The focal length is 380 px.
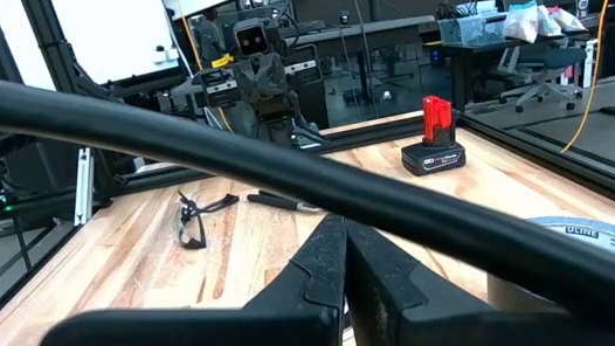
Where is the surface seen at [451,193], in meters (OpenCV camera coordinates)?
(0.198, 0.028, 0.516)

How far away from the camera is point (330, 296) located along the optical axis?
62 millimetres

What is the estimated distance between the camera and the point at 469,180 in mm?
541

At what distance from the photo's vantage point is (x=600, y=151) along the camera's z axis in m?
2.371

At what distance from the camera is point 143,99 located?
3.187 metres

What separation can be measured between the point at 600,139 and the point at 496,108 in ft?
3.804

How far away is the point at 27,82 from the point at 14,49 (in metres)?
0.197

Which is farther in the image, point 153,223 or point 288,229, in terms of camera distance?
point 153,223

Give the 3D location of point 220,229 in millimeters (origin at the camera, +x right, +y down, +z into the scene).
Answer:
(-124, 81, 540)

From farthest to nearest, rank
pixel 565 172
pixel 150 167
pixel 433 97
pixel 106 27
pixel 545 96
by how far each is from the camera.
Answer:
pixel 545 96
pixel 106 27
pixel 150 167
pixel 433 97
pixel 565 172

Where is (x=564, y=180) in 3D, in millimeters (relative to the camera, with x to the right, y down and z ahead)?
(335, 10, 487)

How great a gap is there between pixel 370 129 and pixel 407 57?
2.419 meters

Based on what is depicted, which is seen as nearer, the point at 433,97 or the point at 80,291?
the point at 80,291

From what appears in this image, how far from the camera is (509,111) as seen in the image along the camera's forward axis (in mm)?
3478

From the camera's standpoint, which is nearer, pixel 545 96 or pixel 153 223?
pixel 153 223

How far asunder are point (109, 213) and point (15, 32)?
2281mm

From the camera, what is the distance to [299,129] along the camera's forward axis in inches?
31.33

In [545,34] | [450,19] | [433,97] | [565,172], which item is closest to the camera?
[565,172]

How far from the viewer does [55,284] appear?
0.480 metres

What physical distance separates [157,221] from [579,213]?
577mm

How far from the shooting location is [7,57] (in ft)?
7.247

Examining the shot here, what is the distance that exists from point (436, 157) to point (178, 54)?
10.001 ft

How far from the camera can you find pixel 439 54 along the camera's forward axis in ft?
8.796
